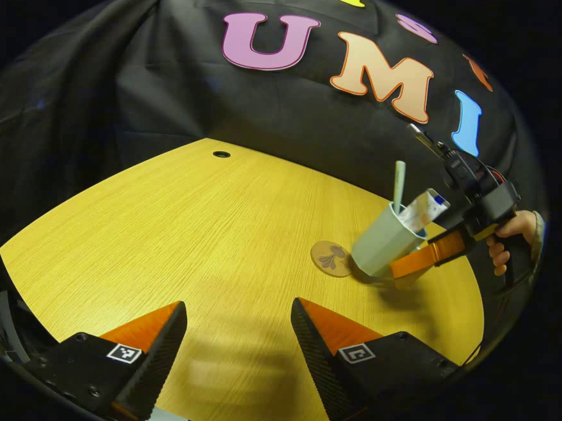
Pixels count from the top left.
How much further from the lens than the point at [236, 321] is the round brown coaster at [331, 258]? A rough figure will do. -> 14 centimetres
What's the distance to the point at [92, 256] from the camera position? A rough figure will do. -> 17 centimetres
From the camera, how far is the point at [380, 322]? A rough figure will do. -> 23 centimetres
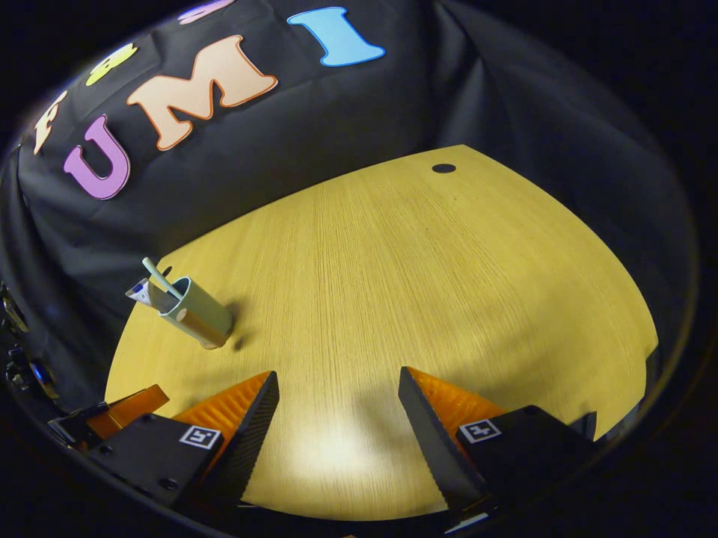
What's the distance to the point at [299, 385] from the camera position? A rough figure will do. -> 25 centimetres
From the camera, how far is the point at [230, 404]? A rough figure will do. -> 9 centimetres
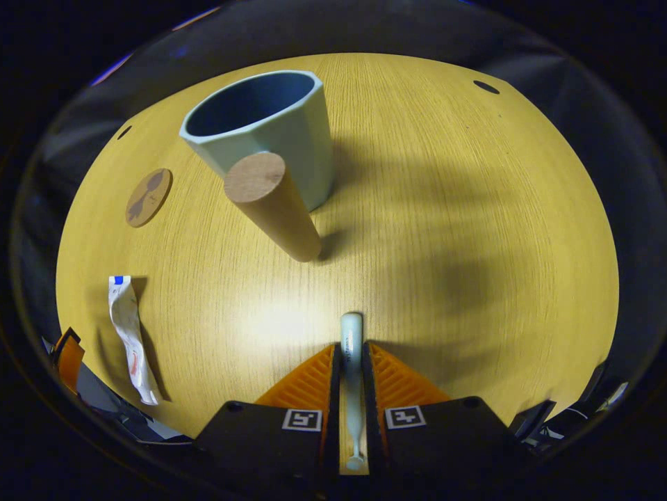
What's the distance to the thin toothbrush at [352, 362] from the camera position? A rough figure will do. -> 13 centimetres
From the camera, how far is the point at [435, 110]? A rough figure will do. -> 20 centimetres
